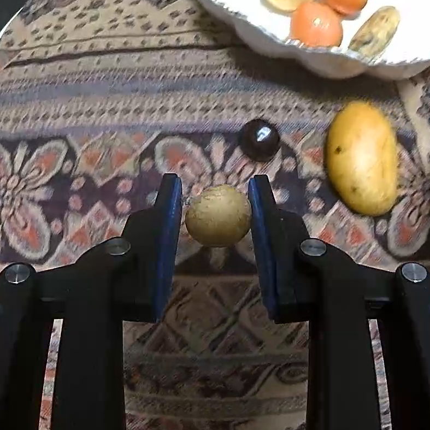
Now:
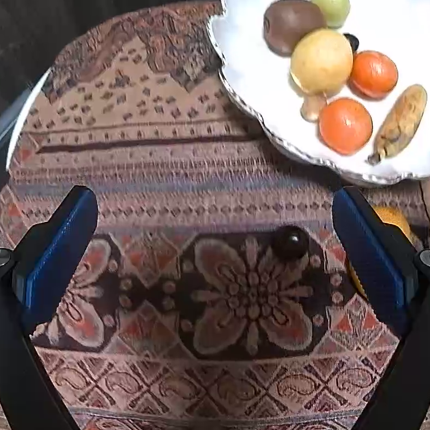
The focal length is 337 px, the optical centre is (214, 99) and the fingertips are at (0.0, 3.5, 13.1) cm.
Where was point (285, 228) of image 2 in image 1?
[254, 121]
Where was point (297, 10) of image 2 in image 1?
out of view
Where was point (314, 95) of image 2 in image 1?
[284, 6]
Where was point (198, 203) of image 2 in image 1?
[162, 103]
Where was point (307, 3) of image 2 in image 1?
out of view
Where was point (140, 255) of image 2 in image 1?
[97, 154]
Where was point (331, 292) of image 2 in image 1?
[308, 198]
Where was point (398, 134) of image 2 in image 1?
[370, 38]
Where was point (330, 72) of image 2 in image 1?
out of view
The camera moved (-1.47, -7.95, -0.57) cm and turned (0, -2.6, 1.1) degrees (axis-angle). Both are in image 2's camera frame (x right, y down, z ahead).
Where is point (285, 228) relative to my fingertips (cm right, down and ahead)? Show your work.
In image 1: (254, 121)
Lens distortion: too large to triangulate
Depth by eye ≈ 22.6 cm
Right of the camera ≈ 5.1 cm
Down from the camera ≈ 9.3 cm
Offset = (right, down, depth) − fingertips = (5.1, 9.3, 22.6) − (0.0, 3.5, 13.1) = (5.1, 5.8, 9.5) cm
Between the fingers? no
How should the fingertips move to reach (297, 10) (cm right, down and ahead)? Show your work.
In image 1: out of view, so can't triangulate
Depth by eye ≈ 30.6 cm
Right of the camera ≈ 7.9 cm
Down from the camera ≈ -8.5 cm
Offset = (right, down, depth) − fingertips = (7.9, -8.5, 30.6) − (0.0, 3.5, 13.1) = (7.9, -12.0, 17.5) cm
Between the fingers? no
